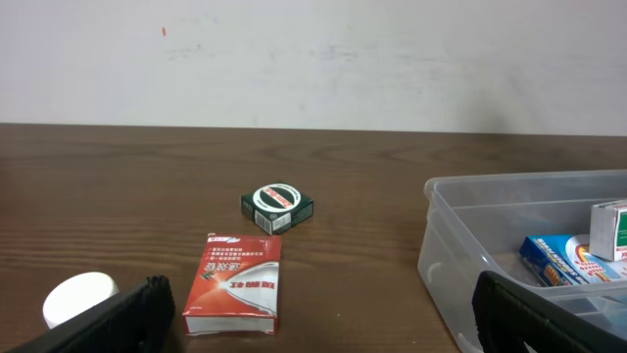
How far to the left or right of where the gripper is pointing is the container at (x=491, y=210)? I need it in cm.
17.4 centimetres right
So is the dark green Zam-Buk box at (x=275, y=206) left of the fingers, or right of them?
left
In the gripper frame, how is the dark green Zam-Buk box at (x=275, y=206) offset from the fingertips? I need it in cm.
4.7 centimetres left, 11.7 centimetres down, 24.1 centimetres forward
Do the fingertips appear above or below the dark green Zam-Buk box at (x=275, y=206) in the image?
below
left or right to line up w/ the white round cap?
left
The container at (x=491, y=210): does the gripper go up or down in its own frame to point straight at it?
down
